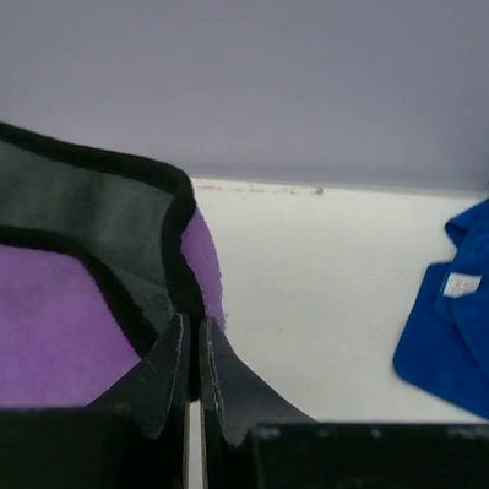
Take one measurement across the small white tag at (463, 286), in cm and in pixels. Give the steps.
Physical size ≈ 3.3 cm
Opposite edges: (446, 284), (477, 288)
Apparent size = sqrt((477 - 446)^2 + (288 - 284)^2) = 31 px
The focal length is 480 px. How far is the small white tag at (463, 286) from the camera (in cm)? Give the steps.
Distance from the camera = focal length * physical size / apparent size = 480 * 3.3 / 31 = 51.1 cm
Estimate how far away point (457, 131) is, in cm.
53.7
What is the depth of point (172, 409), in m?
0.08
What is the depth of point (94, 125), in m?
0.69
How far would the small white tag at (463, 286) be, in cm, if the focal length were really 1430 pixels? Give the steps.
Distance from the camera = focal length * physical size / apparent size = 1430 * 3.3 / 31 = 152.2 cm
